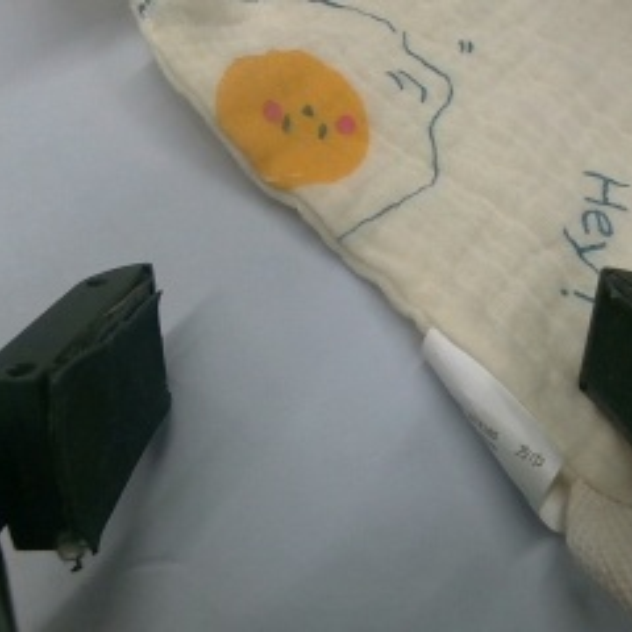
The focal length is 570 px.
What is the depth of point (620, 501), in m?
0.09
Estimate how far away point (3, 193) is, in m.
0.12
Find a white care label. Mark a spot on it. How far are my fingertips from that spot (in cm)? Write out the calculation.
Where the fingertips would meet: at (388, 326), depth ≈ 11.2 cm
White care label: at (491, 427), depth ≈ 9.9 cm
Forward = object depth - fingertip depth = 9.9 - 11.2 = -1.3 cm
Right of the fingertips ≈ 1.7 cm
Down from the fingertips ≈ 1.7 cm
Total distance = √(forward² + right² + down²) = √((-1.3)² + 1.7² + 1.7²) = 2.7 cm
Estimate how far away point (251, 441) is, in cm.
10.0
